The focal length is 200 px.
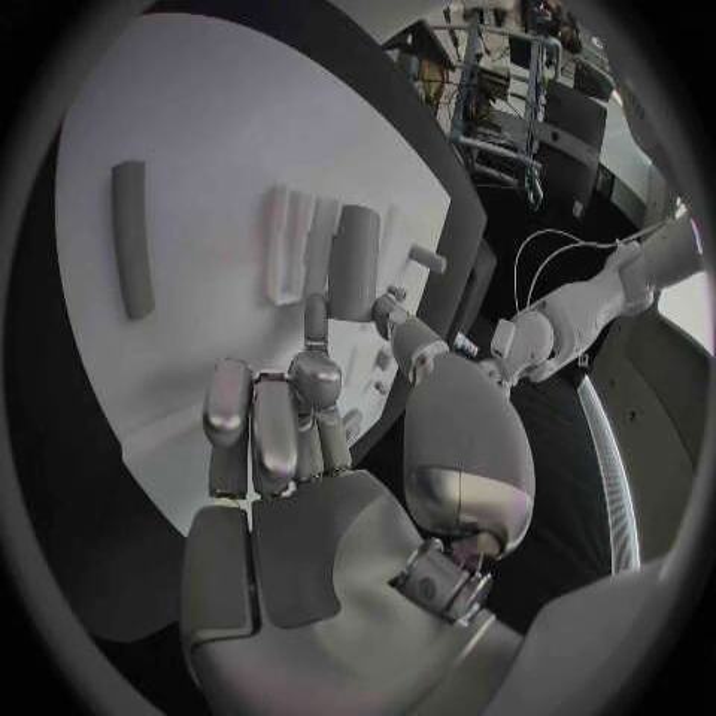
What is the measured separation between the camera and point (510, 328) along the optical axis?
0.274m

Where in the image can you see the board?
(209,134)

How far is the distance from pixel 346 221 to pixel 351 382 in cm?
17.4

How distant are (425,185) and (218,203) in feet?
0.721

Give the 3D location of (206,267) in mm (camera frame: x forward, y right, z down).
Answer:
(84, -76, -37)

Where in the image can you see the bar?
(132, 239)

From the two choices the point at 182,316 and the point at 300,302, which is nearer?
the point at 182,316

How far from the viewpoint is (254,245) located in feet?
0.324

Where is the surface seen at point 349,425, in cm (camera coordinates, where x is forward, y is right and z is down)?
(28.7, -0.4, 8.2)

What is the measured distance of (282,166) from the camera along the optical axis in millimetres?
88

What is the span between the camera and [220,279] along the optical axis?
9.2 centimetres

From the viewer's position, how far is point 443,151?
0.640 ft

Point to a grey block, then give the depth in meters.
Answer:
(354, 261), 0.119 meters

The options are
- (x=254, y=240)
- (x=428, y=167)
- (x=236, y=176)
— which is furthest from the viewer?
(x=428, y=167)

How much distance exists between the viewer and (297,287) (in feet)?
0.408

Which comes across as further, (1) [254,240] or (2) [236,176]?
(1) [254,240]

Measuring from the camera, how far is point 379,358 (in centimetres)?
27.1

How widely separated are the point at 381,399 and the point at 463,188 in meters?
0.363

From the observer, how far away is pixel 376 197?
150 millimetres

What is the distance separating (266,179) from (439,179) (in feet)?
0.788
